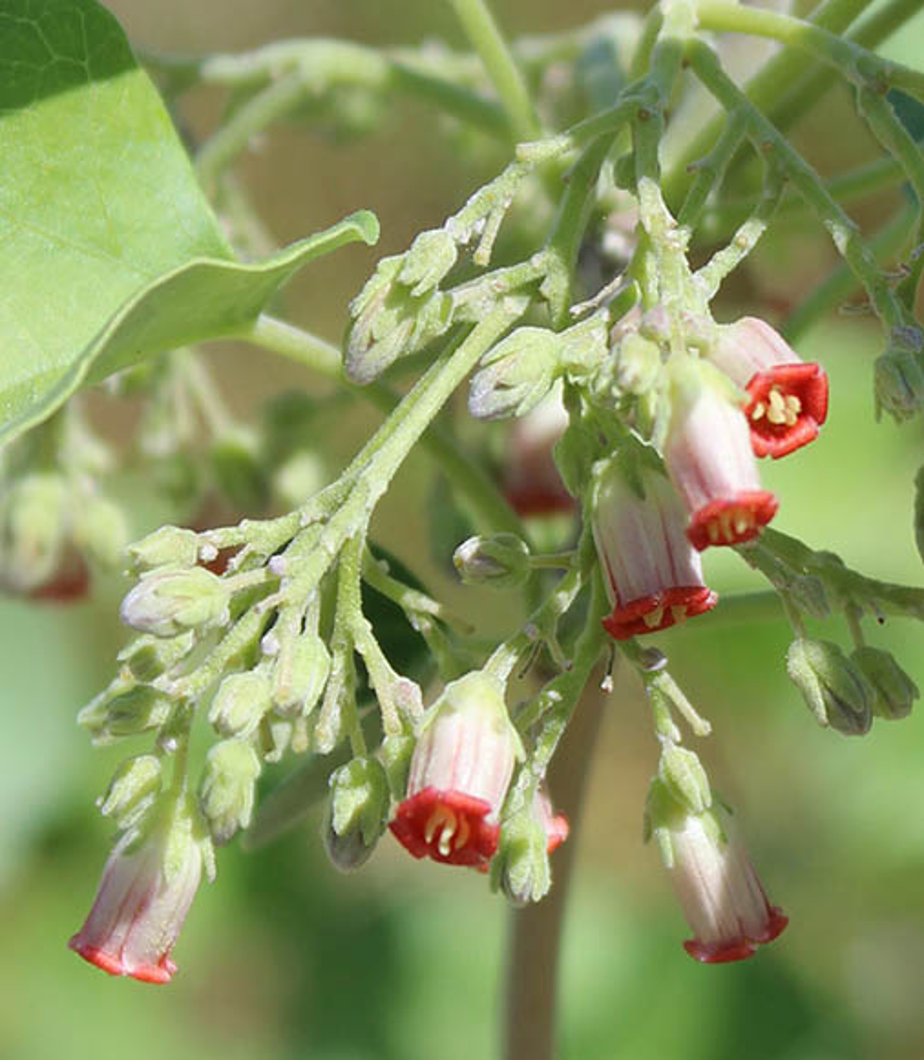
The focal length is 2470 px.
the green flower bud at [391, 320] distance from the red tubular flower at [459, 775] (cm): 3
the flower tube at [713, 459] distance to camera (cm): 16
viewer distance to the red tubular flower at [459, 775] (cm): 17
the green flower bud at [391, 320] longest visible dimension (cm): 1
